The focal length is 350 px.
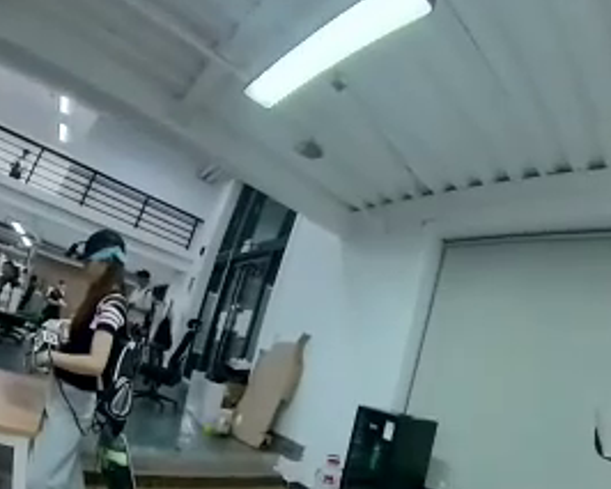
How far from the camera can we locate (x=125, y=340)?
5.580ft

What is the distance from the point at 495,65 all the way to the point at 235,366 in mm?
4392

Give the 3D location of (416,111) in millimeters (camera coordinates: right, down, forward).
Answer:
(669, -899, 2238)

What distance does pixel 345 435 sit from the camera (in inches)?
109.10

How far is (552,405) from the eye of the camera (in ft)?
5.484

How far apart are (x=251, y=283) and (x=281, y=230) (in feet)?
3.317

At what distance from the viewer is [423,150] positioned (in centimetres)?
256.1

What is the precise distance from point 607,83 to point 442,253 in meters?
1.949

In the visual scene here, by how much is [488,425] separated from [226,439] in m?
2.748

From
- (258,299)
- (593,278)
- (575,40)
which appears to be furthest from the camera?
(258,299)

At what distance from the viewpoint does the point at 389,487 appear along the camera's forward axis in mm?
1692

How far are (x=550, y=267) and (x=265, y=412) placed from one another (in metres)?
3.069

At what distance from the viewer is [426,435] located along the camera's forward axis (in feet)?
6.166

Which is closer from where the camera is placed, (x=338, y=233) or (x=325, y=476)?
(x=325, y=476)

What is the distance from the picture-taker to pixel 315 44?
1.644m

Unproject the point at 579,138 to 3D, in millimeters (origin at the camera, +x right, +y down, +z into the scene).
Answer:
(1604, -778, 1753)

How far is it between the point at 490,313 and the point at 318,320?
1.901 m

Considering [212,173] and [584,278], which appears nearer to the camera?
[584,278]

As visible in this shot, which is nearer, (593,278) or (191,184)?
(593,278)

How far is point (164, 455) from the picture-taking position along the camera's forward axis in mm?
2585

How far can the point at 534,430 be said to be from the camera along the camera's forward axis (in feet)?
5.548

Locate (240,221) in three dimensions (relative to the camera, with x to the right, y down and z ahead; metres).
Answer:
(-1.394, -0.499, 7.979)

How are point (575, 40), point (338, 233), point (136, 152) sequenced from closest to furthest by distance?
point (575, 40)
point (338, 233)
point (136, 152)
